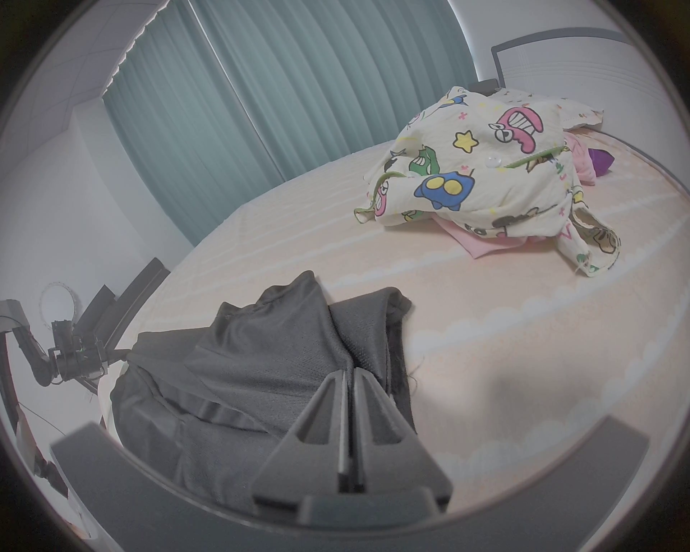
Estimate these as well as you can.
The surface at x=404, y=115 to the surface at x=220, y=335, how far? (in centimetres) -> 158.5 centimeters
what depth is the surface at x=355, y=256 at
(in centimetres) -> 21.1 centimeters
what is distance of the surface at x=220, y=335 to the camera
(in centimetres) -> 17.5 centimeters
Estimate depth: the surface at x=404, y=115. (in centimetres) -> 103.2 centimeters
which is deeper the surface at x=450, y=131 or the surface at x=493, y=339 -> the surface at x=450, y=131
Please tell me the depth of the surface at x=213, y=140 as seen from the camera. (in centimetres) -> 115.7 centimeters
